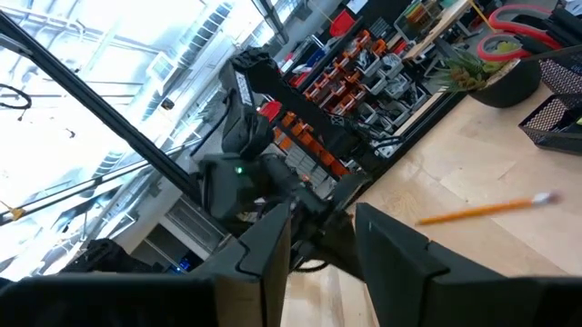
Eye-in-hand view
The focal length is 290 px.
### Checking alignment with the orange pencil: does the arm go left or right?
That's right.

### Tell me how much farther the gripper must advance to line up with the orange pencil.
Roughly 6.9 inches ahead of the tips.

